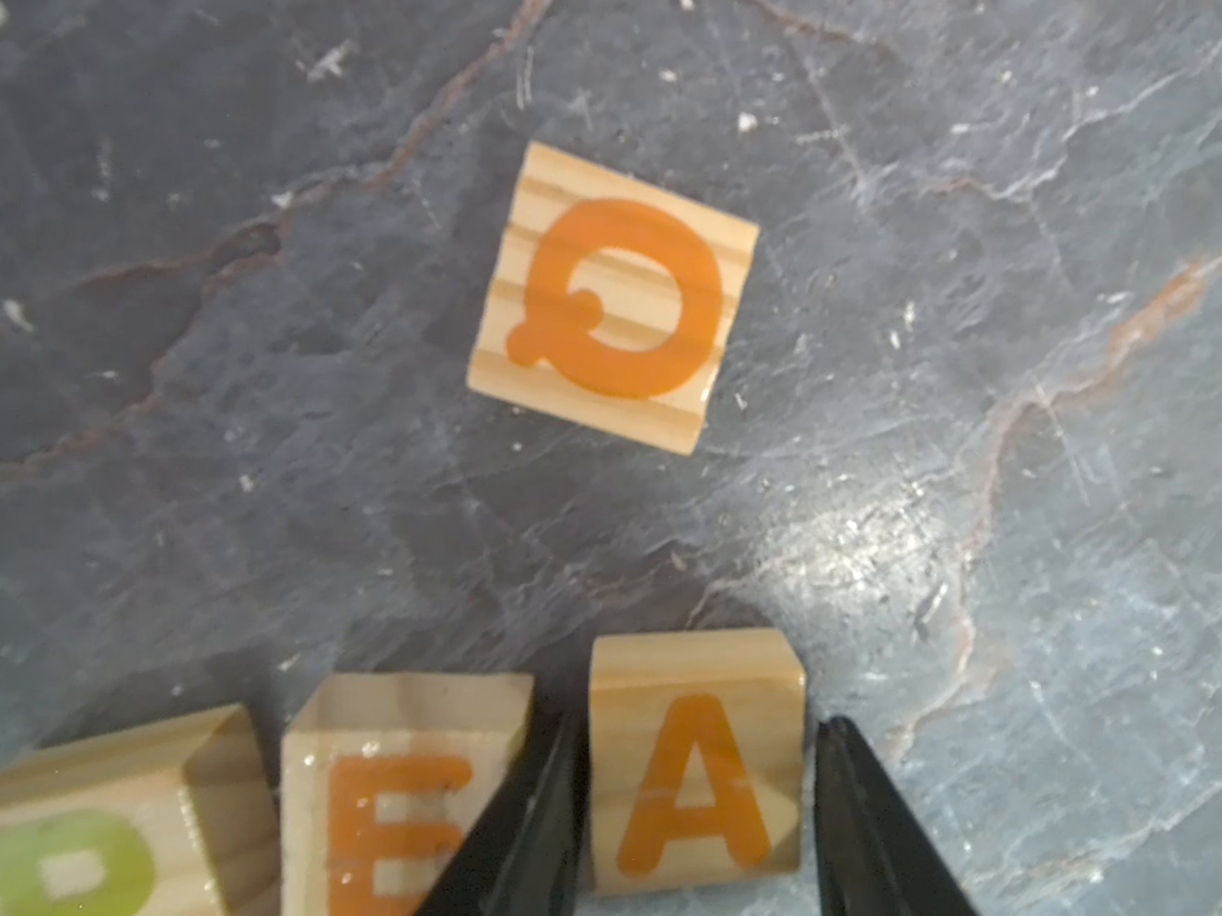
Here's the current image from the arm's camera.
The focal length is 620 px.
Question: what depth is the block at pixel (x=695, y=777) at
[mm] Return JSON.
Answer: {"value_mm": 84}

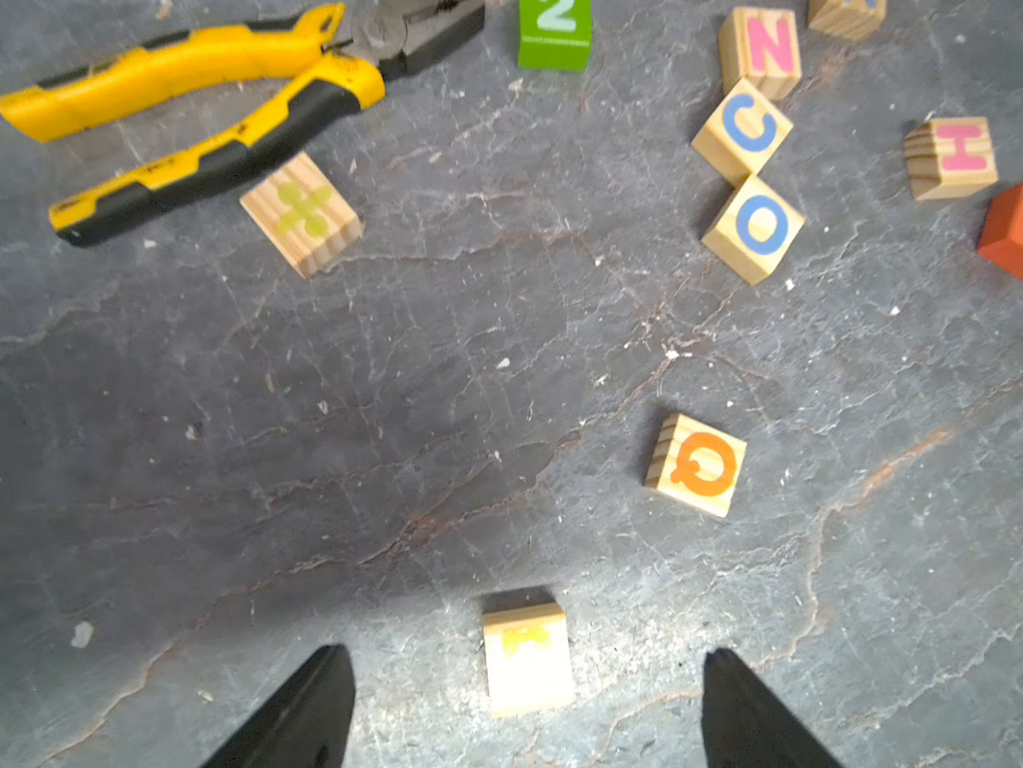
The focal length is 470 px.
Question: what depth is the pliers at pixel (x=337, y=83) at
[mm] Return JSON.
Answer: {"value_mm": 175}

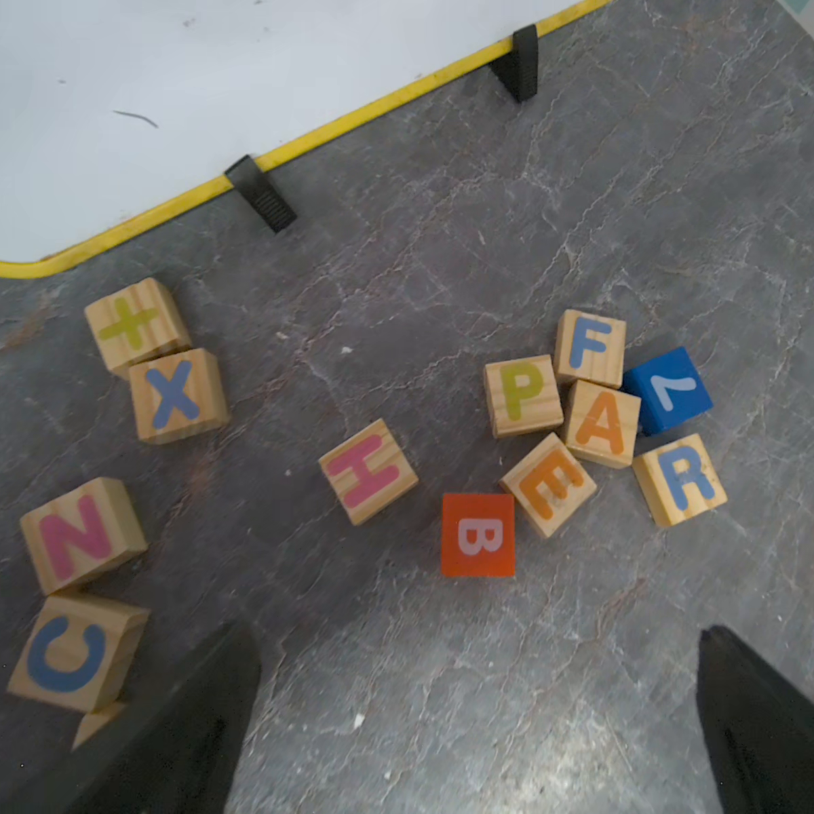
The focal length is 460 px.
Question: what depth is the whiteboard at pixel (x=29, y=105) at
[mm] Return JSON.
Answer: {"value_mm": 150}

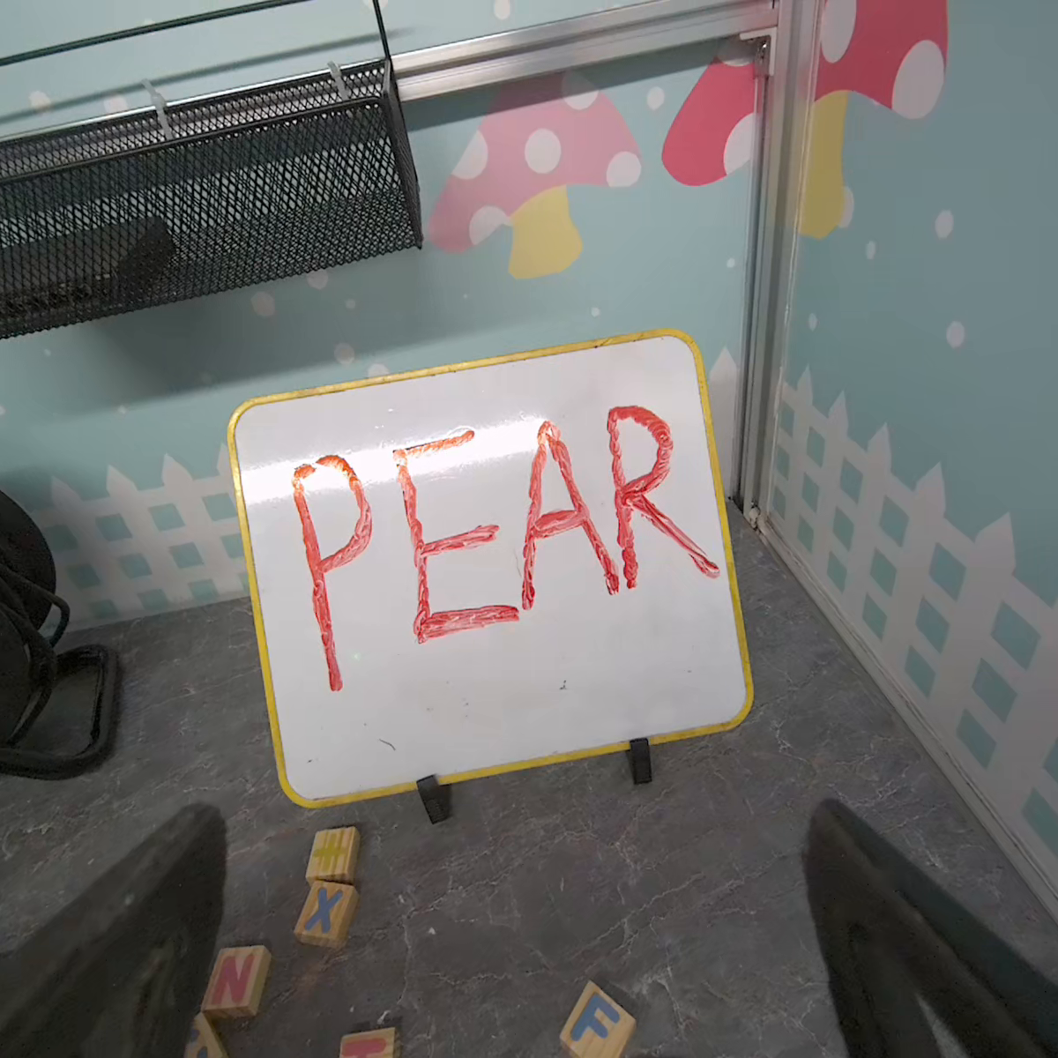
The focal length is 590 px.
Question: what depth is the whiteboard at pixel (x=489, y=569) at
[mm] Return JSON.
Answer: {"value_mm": 437}

